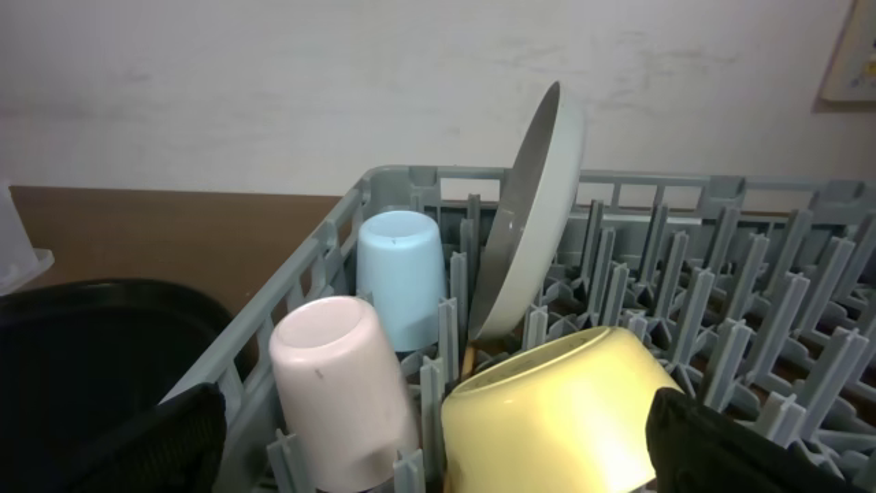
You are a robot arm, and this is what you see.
Depth-wise, along the approach, the pink cup lies in front of the fingers by 3.6 inches.
Measured sideways from the fingers, the position of the pink cup is 1.7 inches to the left.
In the wrist view, the vertical jog that puts the tool tip in line with the pink cup is 3.6 inches down.
